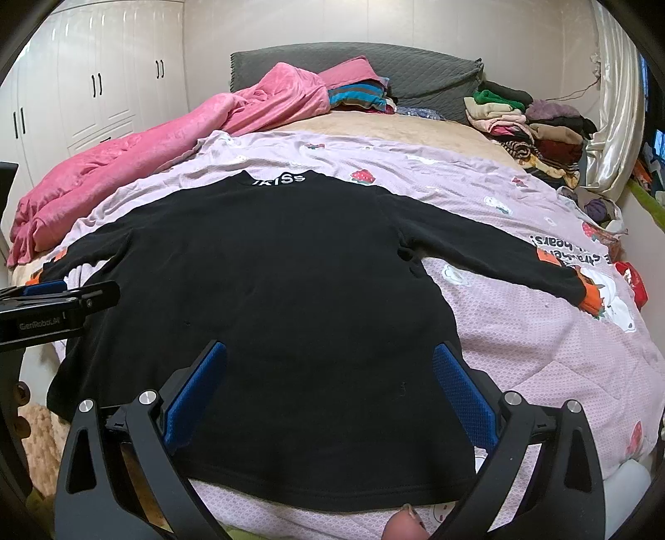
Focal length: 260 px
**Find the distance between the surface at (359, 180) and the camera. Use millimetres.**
It's roughly 454 mm from the lens.

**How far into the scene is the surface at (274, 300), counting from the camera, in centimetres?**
It's about 22.9 cm away.

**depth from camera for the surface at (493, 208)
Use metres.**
0.401 m, roughly.

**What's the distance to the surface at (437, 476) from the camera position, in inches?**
Maybe 4.5 in.

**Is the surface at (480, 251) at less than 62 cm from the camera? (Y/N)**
Y.

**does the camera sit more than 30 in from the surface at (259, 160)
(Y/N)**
N.

